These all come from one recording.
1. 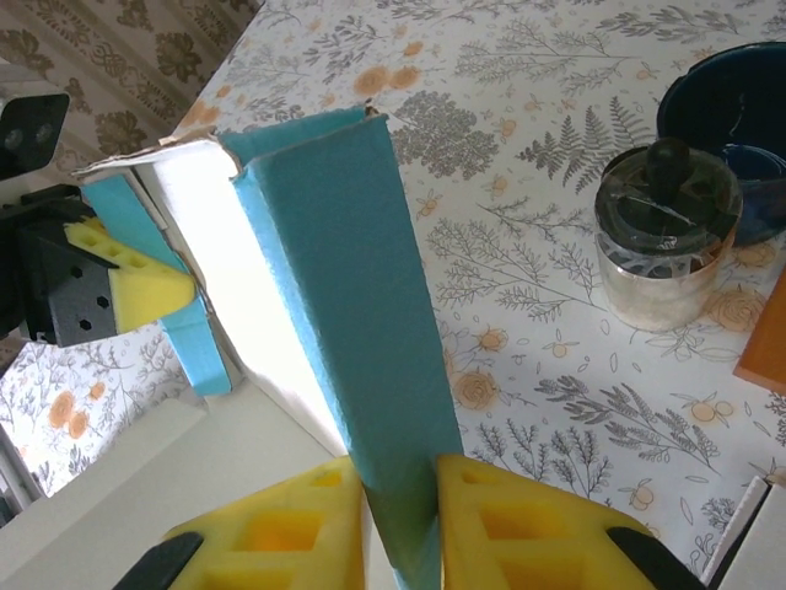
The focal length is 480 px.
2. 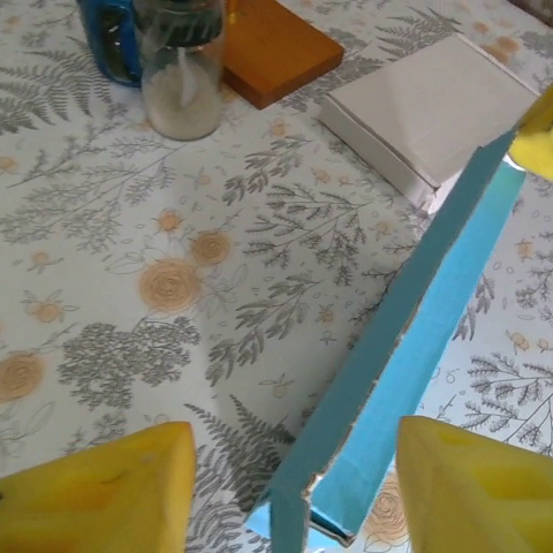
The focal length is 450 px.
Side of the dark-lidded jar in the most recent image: left.
